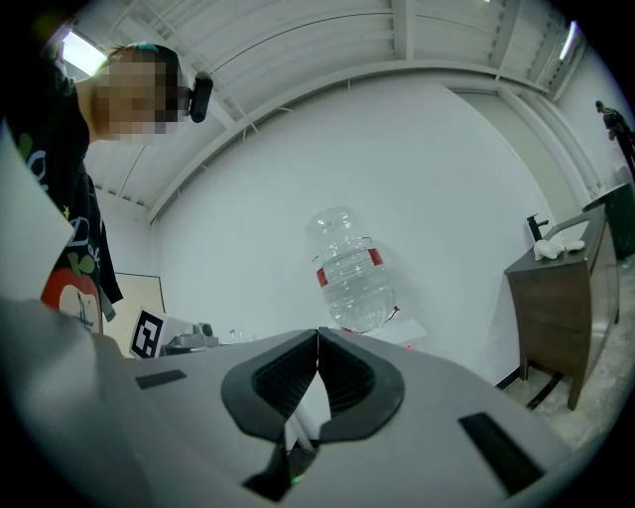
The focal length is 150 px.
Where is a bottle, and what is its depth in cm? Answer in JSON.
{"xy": [353, 281], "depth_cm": 45.0}
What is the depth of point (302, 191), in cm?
88.8
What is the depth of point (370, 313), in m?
0.43
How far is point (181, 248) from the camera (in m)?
1.21
